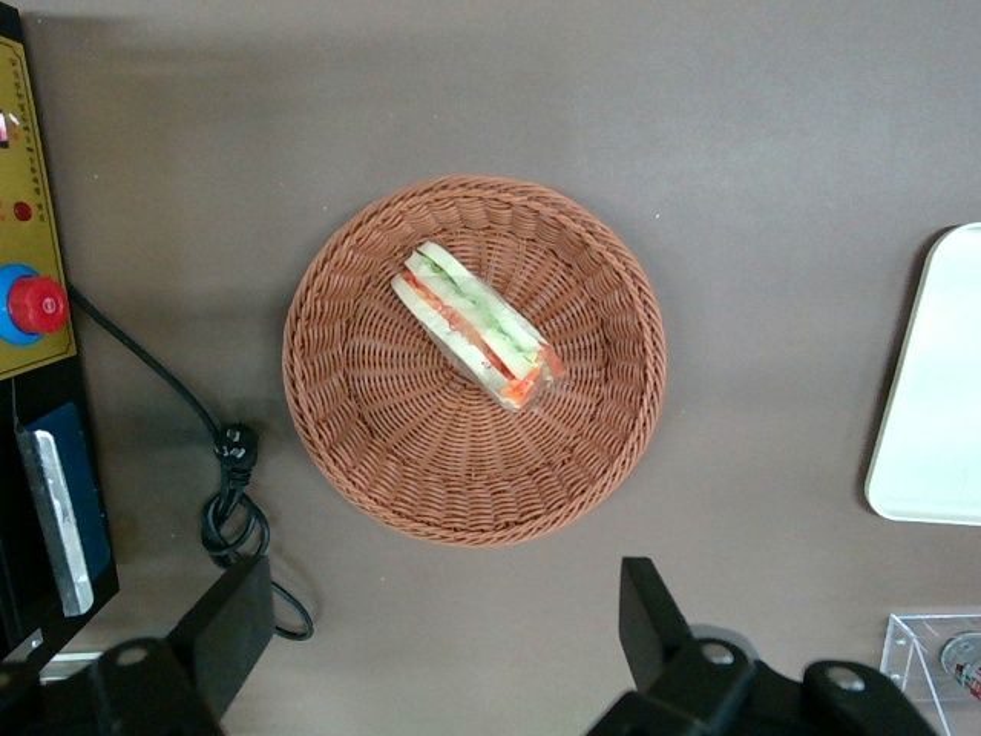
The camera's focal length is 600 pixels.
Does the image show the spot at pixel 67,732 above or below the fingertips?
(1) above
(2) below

(2)

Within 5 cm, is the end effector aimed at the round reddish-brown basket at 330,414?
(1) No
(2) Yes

(1)

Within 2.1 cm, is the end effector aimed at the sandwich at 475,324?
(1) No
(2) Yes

(1)

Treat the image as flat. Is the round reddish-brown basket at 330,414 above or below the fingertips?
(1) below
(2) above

(2)

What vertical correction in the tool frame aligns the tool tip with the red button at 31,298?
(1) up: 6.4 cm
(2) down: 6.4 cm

(1)

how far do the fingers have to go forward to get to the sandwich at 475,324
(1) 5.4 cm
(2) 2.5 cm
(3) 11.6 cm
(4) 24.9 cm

(4)

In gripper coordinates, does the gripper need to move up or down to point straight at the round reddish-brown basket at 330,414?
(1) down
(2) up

(1)

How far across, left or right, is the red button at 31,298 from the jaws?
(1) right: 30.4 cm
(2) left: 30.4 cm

(2)

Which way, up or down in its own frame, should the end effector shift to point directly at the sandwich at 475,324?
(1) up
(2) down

(1)

